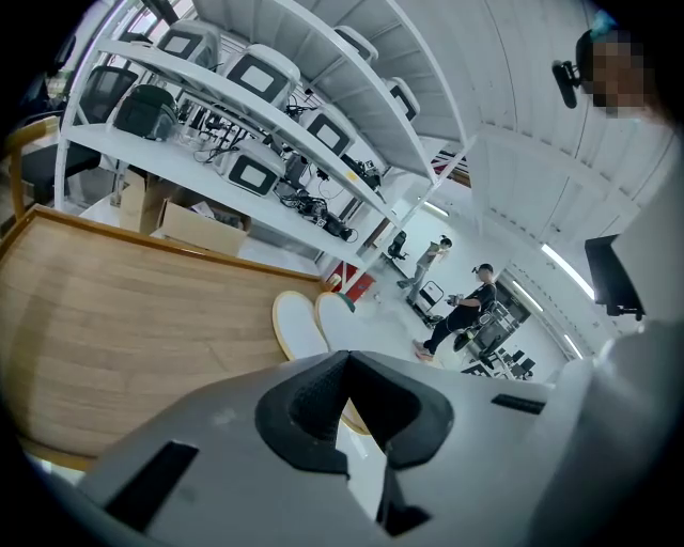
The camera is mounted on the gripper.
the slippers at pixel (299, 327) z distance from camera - 26.1 cm.
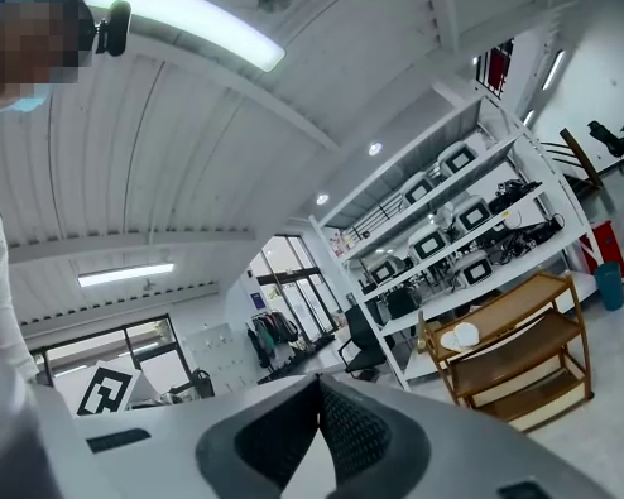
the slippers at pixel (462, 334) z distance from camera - 60.0 cm.
